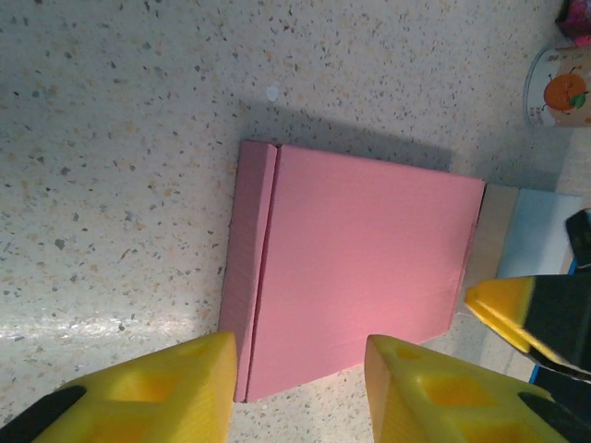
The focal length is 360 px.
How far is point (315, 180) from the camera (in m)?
0.174
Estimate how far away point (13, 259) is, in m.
0.132
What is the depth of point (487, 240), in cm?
33.9
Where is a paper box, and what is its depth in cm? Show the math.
Location: (347, 248)
Opposite edges: (332, 372), (363, 158)
Size in pixels = sqrt((363 - 332)**2 + (372 - 158)**2) = 216 px
True size ~ 12.7 cm
Distance from the camera = focal length * true size / size in pixels = 360 * 12.7 / 216 = 21.2 cm
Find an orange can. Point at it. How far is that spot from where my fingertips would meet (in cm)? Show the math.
Where the fingertips would meet: pixel (300, 353), depth ~ 9.3 cm
Orange can: pixel (557, 94), depth ~ 32.5 cm
Forward = object depth - fingertip depth = 32.5 - 9.3 = 23.2 cm
Right of the fingertips ~ 23.8 cm
Down from the fingertips ~ -15.0 cm
Distance = sqrt(forward**2 + right**2 + down**2) = sqrt(23.2**2 + 23.8**2 + (-15.0)**2) = 36.5 cm
